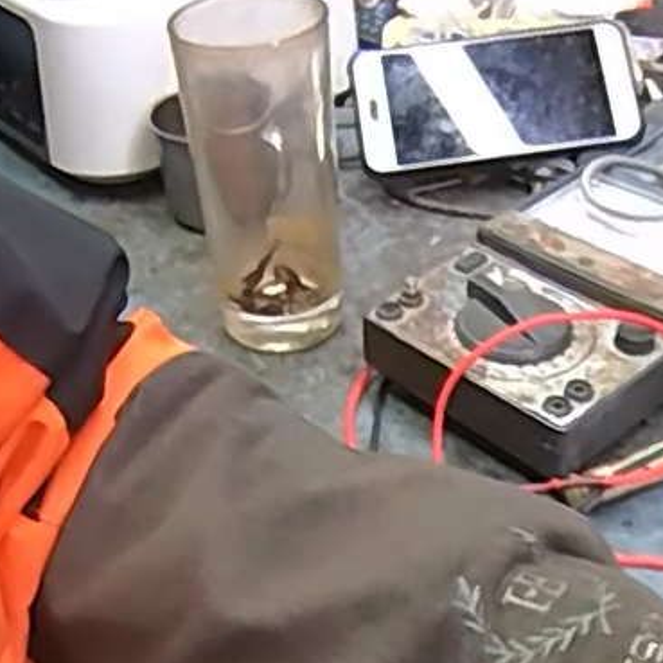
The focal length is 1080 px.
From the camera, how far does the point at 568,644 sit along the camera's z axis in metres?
0.258

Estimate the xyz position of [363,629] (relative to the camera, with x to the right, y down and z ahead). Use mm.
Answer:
(8, 74, 268)

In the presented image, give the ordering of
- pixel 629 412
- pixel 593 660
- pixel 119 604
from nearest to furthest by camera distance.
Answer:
pixel 593 660 < pixel 119 604 < pixel 629 412

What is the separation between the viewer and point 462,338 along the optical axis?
1.466 feet

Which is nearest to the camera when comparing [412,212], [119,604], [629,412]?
[119,604]

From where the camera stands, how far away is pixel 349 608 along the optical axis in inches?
10.72

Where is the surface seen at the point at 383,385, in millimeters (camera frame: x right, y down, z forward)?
(23, 24, 481)

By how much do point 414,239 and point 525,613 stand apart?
0.335 meters

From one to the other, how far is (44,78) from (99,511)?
14.03 inches

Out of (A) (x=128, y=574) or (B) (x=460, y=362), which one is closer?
(A) (x=128, y=574)

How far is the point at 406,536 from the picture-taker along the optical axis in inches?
11.40

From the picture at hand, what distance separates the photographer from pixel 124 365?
1.156 feet

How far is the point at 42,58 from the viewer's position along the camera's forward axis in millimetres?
603

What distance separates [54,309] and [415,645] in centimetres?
13.7

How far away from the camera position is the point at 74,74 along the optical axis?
0.601 metres

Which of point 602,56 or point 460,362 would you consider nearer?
point 460,362

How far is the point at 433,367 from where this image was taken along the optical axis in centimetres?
43.8

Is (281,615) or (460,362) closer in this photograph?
(281,615)

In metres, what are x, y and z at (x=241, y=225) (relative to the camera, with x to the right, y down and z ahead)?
(-0.044, -0.052, 0.530)

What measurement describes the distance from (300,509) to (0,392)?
3.55 inches

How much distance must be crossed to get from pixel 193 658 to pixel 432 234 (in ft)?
1.108

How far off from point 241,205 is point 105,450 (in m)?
0.225

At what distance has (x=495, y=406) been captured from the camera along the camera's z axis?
0.417 meters
